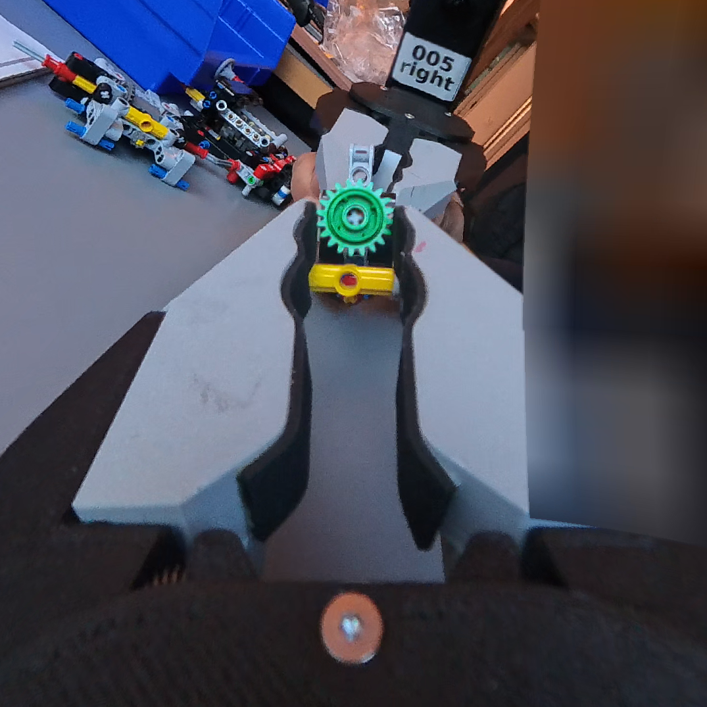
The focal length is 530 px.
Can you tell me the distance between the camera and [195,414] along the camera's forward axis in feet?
0.26

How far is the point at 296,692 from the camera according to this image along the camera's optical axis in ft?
0.17

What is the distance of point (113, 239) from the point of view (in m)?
0.23

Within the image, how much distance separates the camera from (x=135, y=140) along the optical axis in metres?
0.28

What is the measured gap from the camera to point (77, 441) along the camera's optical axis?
7.6cm

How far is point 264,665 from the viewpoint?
5.3cm

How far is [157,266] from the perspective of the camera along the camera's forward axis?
0.797ft

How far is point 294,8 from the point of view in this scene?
0.75 metres

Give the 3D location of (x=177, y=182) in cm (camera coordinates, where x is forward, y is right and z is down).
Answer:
(30.0, -10.4, -10.4)

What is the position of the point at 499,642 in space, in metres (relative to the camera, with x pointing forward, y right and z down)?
(0.055, 0.014, 0.026)

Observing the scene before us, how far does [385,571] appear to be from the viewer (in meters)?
0.22

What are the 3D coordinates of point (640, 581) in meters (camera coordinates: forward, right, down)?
(0.062, 0.031, 0.023)
